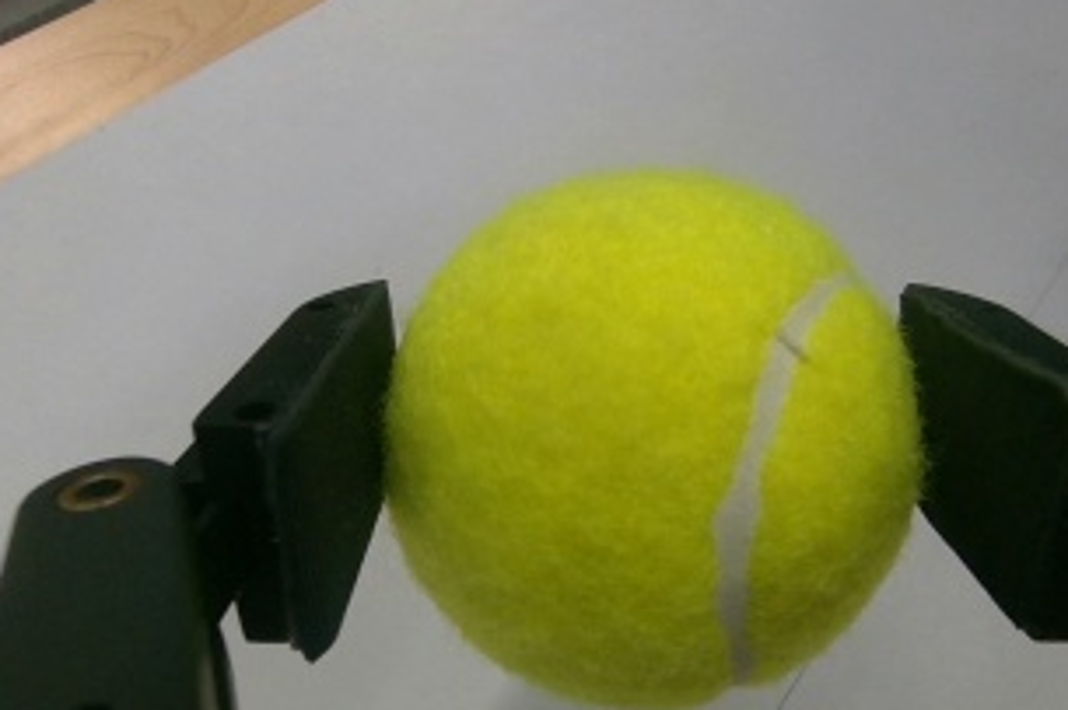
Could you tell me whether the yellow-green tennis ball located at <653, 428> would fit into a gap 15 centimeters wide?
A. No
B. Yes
B.

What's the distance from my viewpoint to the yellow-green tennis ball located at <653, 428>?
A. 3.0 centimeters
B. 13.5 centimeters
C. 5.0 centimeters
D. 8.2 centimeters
D.

